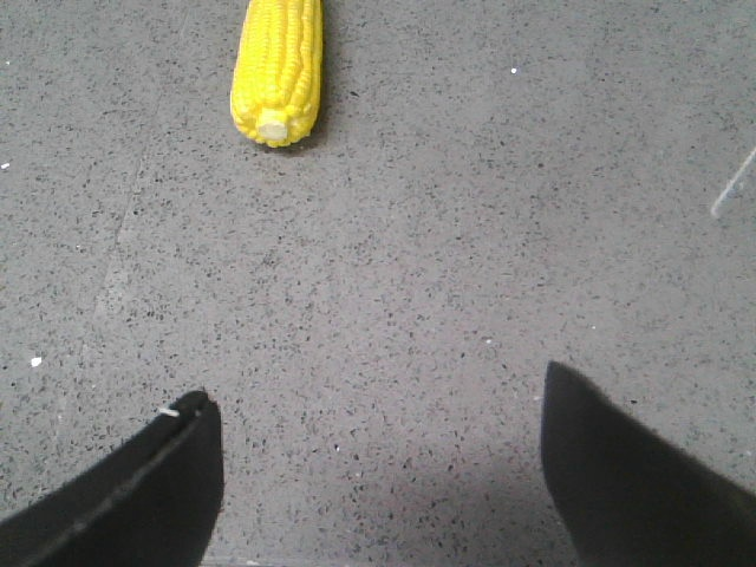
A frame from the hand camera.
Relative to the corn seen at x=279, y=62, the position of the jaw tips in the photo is lower.
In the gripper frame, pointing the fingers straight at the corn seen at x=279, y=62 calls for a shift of 5.7 cm left and 6.5 cm up.
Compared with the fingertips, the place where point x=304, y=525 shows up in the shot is lower.
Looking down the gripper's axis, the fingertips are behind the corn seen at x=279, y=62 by 24.5 cm.
